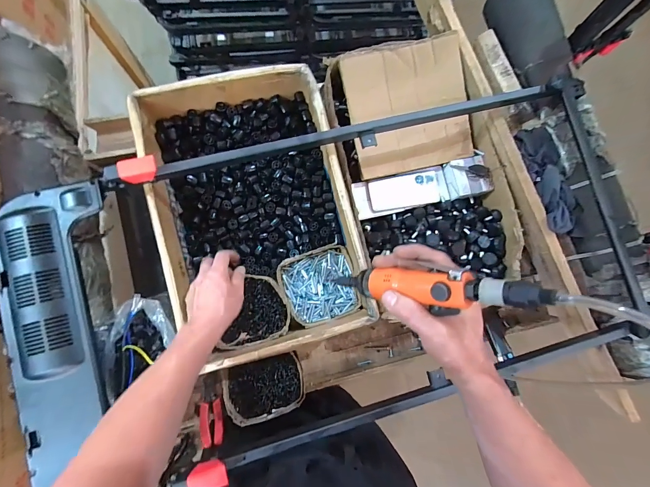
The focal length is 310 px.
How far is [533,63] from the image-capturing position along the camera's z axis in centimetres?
68.7

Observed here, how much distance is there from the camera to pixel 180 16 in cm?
109.5

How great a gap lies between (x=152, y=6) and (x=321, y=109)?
845 millimetres

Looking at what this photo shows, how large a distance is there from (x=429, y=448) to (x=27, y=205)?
4.820 ft

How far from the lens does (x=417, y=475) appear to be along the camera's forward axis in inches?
50.60

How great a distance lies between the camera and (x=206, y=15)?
43.30 inches

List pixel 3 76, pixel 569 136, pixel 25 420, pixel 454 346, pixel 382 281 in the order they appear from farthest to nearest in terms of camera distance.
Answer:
pixel 569 136
pixel 3 76
pixel 25 420
pixel 382 281
pixel 454 346

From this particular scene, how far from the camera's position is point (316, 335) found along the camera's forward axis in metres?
0.560

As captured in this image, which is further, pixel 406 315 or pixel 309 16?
pixel 309 16

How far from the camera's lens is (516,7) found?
0.720m

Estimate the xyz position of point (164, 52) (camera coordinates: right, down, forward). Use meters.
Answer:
(-0.704, -0.840, 1.377)

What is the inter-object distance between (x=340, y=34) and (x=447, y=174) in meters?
1.242

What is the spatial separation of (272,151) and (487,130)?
0.470 m

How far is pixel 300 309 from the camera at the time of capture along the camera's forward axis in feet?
2.210

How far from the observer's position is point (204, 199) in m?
0.676

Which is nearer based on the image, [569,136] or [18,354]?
[18,354]

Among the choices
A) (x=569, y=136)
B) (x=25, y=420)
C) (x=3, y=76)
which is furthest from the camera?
(x=569, y=136)

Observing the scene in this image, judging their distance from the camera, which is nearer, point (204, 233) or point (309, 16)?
point (204, 233)

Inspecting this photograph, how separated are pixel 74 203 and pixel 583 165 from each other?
93.3 cm

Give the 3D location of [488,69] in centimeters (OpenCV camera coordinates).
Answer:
(38.5, -41.2, 74.3)

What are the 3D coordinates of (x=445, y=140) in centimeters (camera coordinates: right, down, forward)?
(26.2, -22.5, 68.9)

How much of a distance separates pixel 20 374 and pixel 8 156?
14.10 inches

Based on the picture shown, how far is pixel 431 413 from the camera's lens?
4.163ft
